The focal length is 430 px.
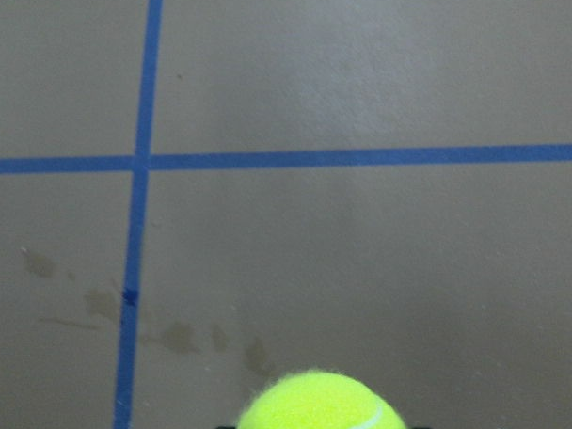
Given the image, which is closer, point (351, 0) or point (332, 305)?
point (332, 305)

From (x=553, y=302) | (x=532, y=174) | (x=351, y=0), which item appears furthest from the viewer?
(x=351, y=0)

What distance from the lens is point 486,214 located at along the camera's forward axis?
0.881ft

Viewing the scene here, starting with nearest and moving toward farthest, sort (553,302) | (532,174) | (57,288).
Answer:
(553,302) < (532,174) < (57,288)

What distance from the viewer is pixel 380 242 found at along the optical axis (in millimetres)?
273

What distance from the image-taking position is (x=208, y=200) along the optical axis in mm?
296

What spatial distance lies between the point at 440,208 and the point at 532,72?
0.374 feet

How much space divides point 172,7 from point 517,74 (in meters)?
0.260

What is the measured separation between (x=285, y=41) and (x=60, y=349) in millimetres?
264

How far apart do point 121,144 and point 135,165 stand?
0.070ft

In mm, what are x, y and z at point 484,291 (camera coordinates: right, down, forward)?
(118, 45, 257)

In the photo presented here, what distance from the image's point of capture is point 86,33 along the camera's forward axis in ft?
1.135

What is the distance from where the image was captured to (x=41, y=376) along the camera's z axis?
28.1 centimetres

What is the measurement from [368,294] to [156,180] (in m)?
0.164

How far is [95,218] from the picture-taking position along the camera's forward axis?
30.4 cm

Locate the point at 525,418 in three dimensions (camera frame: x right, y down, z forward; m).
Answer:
(0.131, 0.112, 0.238)

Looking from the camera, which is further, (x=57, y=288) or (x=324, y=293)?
(x=57, y=288)

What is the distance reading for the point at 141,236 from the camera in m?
0.296

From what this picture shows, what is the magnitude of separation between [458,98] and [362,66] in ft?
0.227

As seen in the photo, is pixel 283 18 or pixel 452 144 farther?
pixel 283 18

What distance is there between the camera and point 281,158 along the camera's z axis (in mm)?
296

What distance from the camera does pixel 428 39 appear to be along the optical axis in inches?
11.98

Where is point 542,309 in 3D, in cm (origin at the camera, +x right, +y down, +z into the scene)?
(14.8, 5.5, 25.1)
